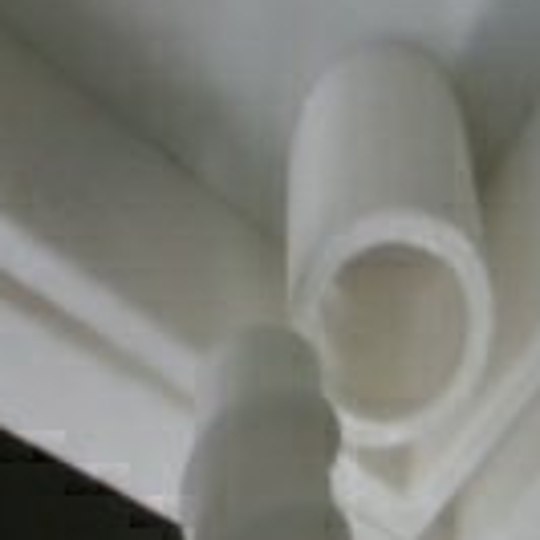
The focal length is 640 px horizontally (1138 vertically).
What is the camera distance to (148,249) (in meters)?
0.120

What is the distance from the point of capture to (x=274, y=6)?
0.117 metres

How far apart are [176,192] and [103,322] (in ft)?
0.079

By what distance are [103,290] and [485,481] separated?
0.255 feet

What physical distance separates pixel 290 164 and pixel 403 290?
0.085 ft

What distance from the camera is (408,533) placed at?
136mm

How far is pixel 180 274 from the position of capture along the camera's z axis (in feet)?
0.399

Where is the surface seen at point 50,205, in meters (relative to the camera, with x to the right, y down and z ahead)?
(-0.039, -0.007, 0.112)

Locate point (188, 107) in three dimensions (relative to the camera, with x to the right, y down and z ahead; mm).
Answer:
(-16, -18, 126)

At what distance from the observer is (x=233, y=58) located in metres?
0.121

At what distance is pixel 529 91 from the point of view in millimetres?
121

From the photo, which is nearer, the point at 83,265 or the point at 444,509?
the point at 83,265

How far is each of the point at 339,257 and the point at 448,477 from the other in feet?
0.134

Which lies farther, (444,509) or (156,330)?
(444,509)

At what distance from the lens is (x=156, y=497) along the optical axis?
132 mm

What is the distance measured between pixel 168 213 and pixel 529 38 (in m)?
0.069

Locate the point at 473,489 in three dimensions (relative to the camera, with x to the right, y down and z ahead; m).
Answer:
(0.041, 0.025, 0.132)

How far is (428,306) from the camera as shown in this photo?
119 millimetres

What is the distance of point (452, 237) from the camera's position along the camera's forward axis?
0.326 feet
